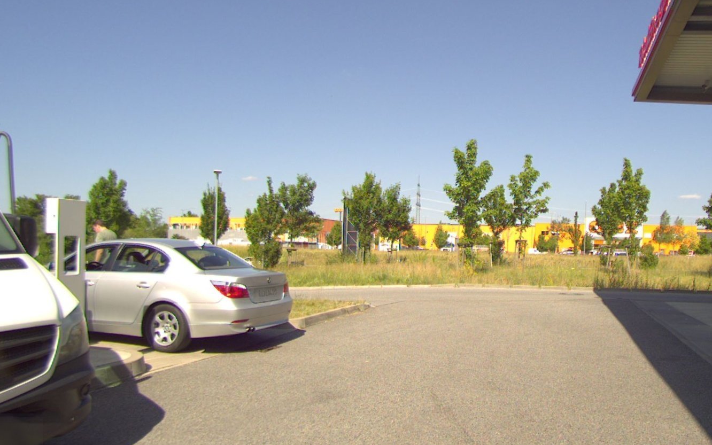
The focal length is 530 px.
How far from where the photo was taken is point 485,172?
25210mm

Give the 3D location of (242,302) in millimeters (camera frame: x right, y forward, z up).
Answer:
(-1493, 7223, -1035)

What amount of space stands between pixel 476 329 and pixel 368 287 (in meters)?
11.5

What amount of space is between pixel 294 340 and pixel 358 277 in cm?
1510

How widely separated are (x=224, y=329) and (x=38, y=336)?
3.82 m

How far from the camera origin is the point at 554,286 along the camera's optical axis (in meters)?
19.2

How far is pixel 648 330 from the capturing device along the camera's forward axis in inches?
340

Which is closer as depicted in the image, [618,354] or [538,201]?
[618,354]

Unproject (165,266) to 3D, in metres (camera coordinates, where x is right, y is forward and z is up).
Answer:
(-2.51, 7.34, -0.58)

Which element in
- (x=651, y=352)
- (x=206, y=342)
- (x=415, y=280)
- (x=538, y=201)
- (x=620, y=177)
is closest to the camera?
(x=651, y=352)

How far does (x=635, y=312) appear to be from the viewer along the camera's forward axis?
11065 mm

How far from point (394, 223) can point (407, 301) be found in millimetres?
21819

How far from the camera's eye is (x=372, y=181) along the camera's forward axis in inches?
1197

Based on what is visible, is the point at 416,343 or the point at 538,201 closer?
the point at 416,343

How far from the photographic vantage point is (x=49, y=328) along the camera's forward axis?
11.2ft

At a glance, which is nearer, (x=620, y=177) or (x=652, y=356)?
(x=652, y=356)

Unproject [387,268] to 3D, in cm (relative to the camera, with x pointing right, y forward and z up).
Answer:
(161, 2627, -221)

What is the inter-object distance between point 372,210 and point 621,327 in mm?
22142

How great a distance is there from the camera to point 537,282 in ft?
67.0

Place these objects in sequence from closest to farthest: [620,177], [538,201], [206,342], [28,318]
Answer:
[28,318] < [206,342] < [620,177] < [538,201]

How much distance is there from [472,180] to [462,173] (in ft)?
4.12

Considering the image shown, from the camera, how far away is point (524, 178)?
27.8 m

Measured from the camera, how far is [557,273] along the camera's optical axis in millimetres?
22865
